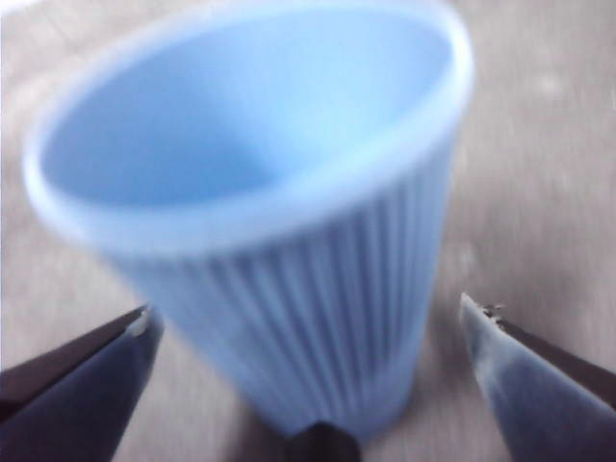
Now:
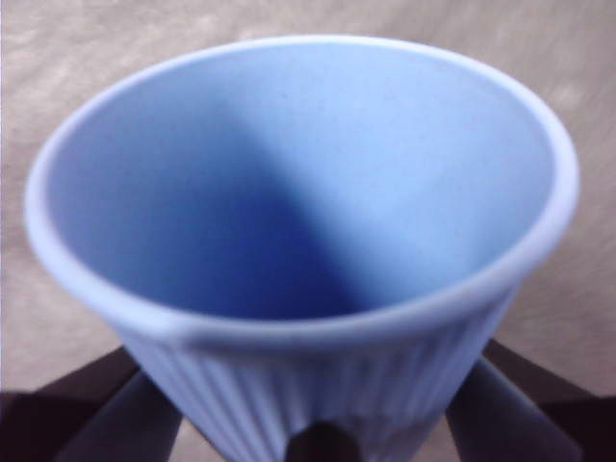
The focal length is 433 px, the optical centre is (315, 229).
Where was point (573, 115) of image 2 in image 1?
[557, 102]
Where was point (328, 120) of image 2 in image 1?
out of view
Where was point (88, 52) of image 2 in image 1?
[58, 83]
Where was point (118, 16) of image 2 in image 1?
[95, 53]
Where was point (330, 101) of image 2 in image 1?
out of view
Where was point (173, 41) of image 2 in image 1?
hidden
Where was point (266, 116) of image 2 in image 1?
out of view
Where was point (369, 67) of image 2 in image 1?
out of view
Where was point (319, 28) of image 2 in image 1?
hidden
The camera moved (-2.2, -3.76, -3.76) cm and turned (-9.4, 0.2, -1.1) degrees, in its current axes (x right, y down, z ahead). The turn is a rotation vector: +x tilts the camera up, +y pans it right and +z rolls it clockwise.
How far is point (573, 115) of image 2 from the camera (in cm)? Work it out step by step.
In image 1: (557, 102)
Lens distortion: small
Corrected for the turn = (557, 102) rotated by (9.4, -0.2, 1.1) degrees = (574, 26)
Shift in y = 26 - 115 = -89 px
Pixels from centre = 26 - 229 = -203 px
Depth = (focal length * move down - pixels from centre * move ahead) / shift = (433 * (-3.76) - (-203) * (-3.76)) / (-89) = (-1628.08 - 763.28) / (-89) = -2391.36 / (-89) = 26.9 cm
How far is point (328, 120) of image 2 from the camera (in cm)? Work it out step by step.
In image 1: out of view, so can't triangulate
Estimated depth ~ 10.5 cm
